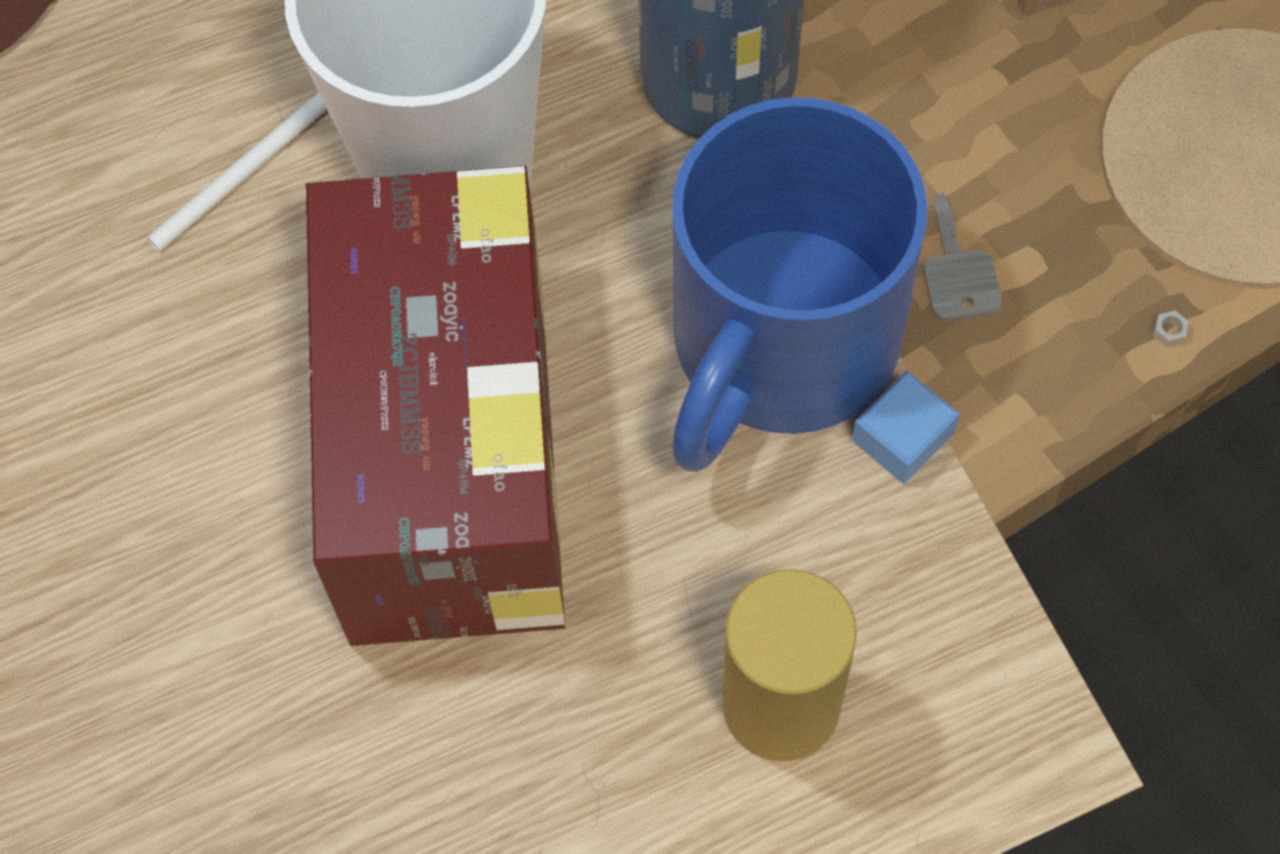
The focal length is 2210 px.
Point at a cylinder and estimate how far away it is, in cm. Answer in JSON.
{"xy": [787, 663], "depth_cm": 59.4}
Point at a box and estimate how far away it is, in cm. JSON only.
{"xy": [431, 407], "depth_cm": 62.1}
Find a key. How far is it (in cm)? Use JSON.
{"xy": [959, 275], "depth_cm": 71.6}
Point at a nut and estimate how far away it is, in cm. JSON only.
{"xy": [1175, 321], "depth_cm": 70.9}
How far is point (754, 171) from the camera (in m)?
0.68
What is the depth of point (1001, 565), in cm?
67.7
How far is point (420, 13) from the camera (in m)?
0.70
